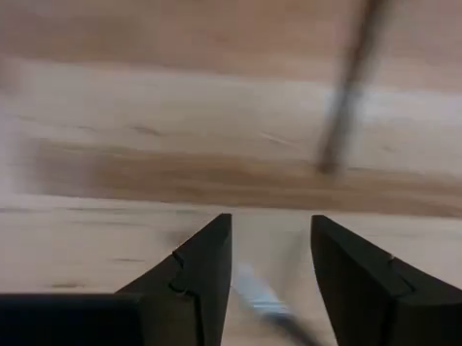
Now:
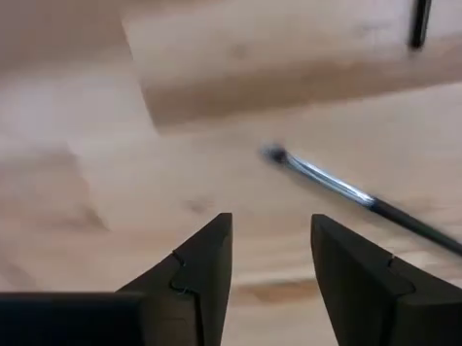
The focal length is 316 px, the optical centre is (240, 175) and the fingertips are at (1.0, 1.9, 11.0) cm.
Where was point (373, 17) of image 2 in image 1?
[286, 131]
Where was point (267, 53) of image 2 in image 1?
[176, 140]
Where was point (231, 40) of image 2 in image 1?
[139, 118]
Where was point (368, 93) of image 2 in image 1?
[273, 204]
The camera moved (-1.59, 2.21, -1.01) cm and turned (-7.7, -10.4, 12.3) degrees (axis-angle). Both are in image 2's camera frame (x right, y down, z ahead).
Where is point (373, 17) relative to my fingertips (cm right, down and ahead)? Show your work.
Same point in image 1: (286, 131)
Lens distortion: small
Corrected for the turn = (286, 131) rotated by (7.7, 10.4, -12.3) degrees = (333, 68)
Shift in y = 68 - 17 = 51 px
Pixels from centre = 68 - 175 = -107 px
Depth = (focal length · move down - pixels from centre · move ahead) / shift = (316 · 2.21 - (-107) · (-1.01)) / 51 = (698.36 - 108.07) / 51 = 590.29 / 51 = 11.6 cm
Right of the camera ≈ 5.0 cm
Down from the camera ≈ -5.9 cm
From the fingertips = (right, down, depth) - fingertips = (5.0, -5.9, 11.6) - (1.0, 1.9, 11.0) = (4.0, -7.8, 0.6) cm
Between the fingers? no
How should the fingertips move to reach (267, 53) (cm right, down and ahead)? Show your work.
Same point in image 1: (176, 140)
Lens distortion: small
Corrected for the turn = (176, 140) rotated by (7.7, 10.4, -12.3) degrees = (223, 106)
Shift in y = 106 - 53 = 53 px
Pixels from centre = 106 - 175 = -69 px
Depth = (focal length · move down - pixels from centre · move ahead) / shift = (316 · 2.21 - (-69) · (-1.01)) / 53 = (698.36 - 69.69) / 53 = 628.67 / 53 = 11.9 cm
Right of the camera = (x - centre x) · depth / focal length = (267 - 240) · 11.9 / 316 = 1.0 cm
Down from the camera = (y - centre y) · depth / focal length = (53 - 175) · 11.9 / 316 = -4.6 cm
From the fingertips = (right, down, depth) - fingertips = (1.0, -4.6, 11.9) - (1.0, 1.9, 11.0) = (0.0, -6.5, 0.9) cm
Between the fingers? no
